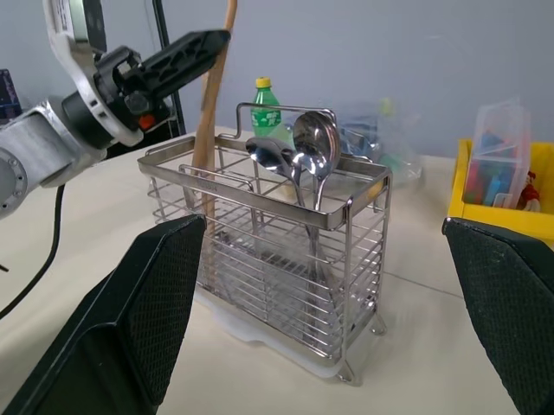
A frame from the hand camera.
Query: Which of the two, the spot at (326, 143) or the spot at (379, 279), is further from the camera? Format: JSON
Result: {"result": "spot at (379, 279)"}
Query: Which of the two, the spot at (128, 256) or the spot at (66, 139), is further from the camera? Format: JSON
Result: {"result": "spot at (66, 139)"}
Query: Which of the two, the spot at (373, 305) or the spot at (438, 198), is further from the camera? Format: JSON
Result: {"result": "spot at (438, 198)"}
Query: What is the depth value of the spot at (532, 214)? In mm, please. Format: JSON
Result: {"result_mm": 365}
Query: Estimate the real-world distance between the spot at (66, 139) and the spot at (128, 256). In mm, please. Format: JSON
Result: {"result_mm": 222}
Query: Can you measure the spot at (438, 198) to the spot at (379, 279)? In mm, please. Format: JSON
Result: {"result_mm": 273}
